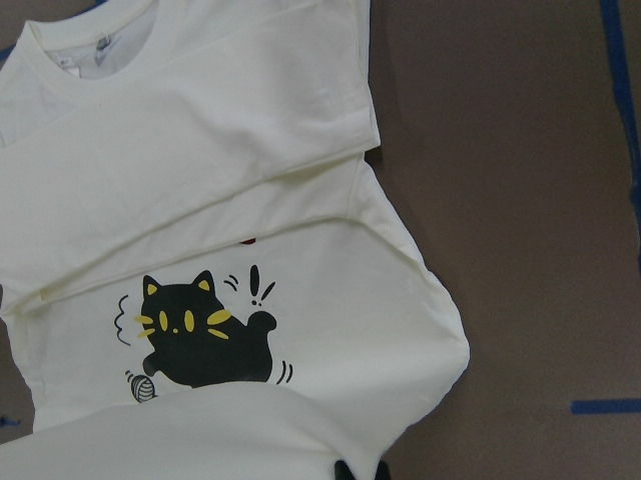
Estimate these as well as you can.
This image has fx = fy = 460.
what is distance between the point at x=104, y=196 and the point at x=237, y=24
(Unit: m) 0.21 m.
what is distance between the point at x=267, y=379 and the point at x=302, y=126
(Unit: m) 0.22 m.
I'm trying to figure out if the point at x=487, y=379 or the point at x=267, y=379 is closer to the camera. Which? The point at x=487, y=379.
In terms of distance to the camera, which is greater: the point at x=360, y=401 or the point at x=104, y=196? The point at x=104, y=196.
Which is more close to camera, the point at x=302, y=126 or the point at x=529, y=206? The point at x=529, y=206.
